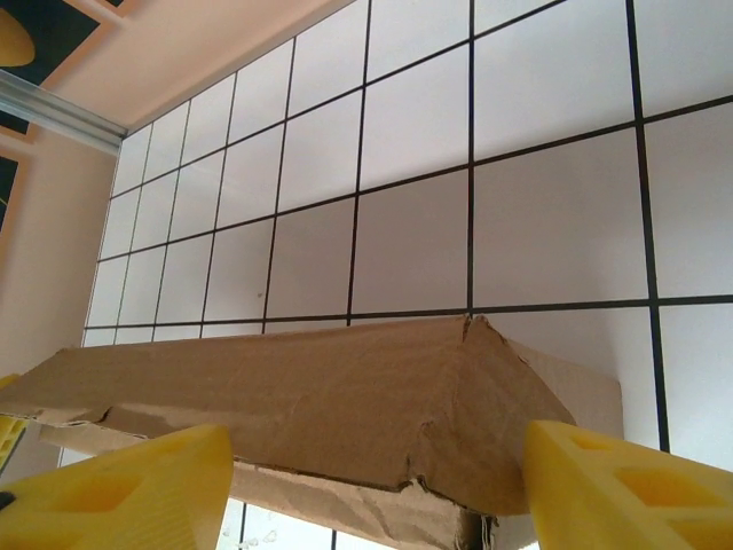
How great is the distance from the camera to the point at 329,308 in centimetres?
36.0

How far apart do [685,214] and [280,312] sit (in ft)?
0.98

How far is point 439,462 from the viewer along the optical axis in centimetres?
8.2

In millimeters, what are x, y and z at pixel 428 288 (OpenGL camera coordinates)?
(42, -6, -307)

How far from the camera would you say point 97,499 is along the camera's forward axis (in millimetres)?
72

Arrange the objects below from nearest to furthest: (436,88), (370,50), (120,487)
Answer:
1. (120,487)
2. (436,88)
3. (370,50)

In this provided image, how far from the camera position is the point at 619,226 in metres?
0.24

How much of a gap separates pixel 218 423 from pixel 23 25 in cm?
66.0

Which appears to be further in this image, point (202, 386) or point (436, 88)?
point (436, 88)

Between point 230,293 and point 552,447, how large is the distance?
15.95 inches

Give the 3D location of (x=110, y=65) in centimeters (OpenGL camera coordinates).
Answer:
(-34.2, 28.6, -59.8)

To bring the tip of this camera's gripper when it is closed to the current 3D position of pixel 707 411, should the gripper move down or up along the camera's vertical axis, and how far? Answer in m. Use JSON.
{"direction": "down", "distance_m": 0.025}

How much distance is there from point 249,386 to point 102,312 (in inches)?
23.61

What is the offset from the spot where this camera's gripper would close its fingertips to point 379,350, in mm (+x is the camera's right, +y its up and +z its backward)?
(1, 17, -22)

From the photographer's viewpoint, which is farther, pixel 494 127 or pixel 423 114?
pixel 423 114

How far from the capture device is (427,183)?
326mm

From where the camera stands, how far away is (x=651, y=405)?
21.6 centimetres

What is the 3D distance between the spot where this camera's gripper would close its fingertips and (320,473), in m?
0.01

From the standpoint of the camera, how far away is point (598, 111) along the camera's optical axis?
26.0cm

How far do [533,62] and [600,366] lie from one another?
7.72 inches

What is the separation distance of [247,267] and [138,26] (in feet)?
1.10

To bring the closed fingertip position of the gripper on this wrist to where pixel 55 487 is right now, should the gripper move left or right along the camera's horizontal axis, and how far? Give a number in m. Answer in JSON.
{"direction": "left", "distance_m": 0.048}

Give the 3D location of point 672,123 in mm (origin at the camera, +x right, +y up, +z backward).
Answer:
(161, 82, -235)

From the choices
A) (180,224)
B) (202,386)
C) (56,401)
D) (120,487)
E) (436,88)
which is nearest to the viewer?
(120,487)

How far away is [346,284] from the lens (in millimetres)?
354

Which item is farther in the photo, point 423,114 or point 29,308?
point 29,308

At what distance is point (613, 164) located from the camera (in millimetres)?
249
